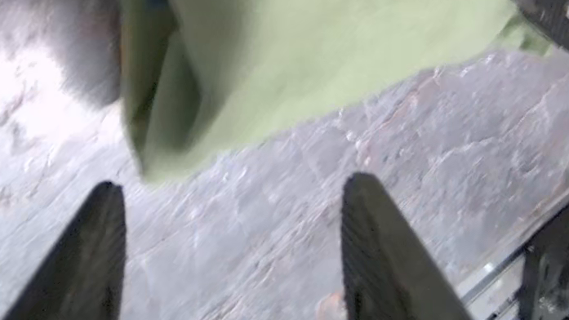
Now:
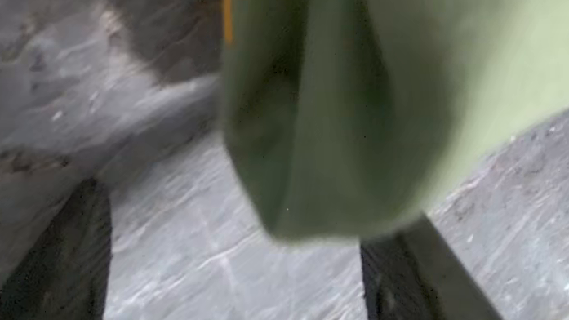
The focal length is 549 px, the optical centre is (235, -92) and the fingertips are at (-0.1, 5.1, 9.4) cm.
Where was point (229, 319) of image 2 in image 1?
[149, 306]
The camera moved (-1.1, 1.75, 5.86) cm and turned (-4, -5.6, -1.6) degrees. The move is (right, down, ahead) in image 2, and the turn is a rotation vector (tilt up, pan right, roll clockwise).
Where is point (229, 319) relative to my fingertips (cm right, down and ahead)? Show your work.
Same point in image 1: (149, 306)
Lens distortion: small, but non-square pixels can throw off triangulation
Depth by eye ≈ 12.1 cm
Right of the camera ≈ -0.1 cm
Down from the camera ≈ 8.5 cm
Offset = (right, down, depth) - fingertips = (-0.1, 8.5, 12.1) - (-0.1, 5.1, 9.4) = (0.0, 3.4, 2.7) cm
Between the fingers? no
